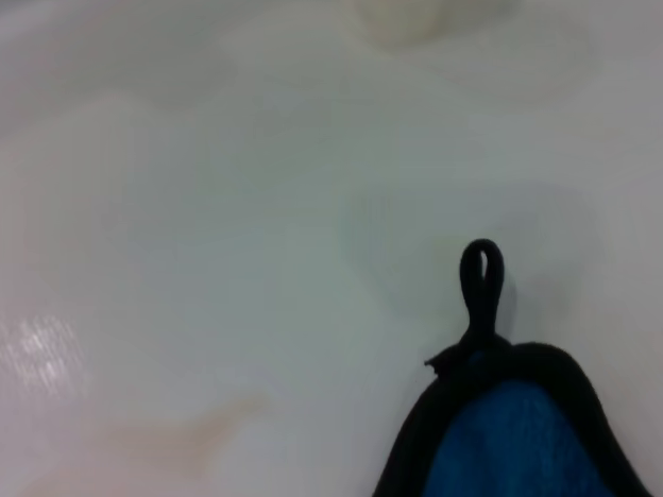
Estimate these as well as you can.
Query: What's the depth of the surface at 608,352 in this frame in cm?
Result: Around 22.6 cm
Query: What's the depth of the surface at 183,463 in this frame in cm?
Result: Around 22.0 cm
Query: What's the depth of the surface at 558,70 in this frame in cm?
Result: Around 30.0 cm
Query: What's the depth of the surface at 293,458 in this frame in cm?
Result: Around 21.7 cm
Query: What's the depth of the surface at 149,85 in this frame in cm?
Result: Around 32.2 cm
Query: What's the depth of the surface at 291,88 in this frame in cm?
Result: Around 31.1 cm
Query: Need depth of the surface at 548,63 from the camera. Give it in cm.
Result: Around 30.3 cm
Query: The surface at 291,88 and the surface at 183,463: distance in cm?
Result: Around 17.8 cm
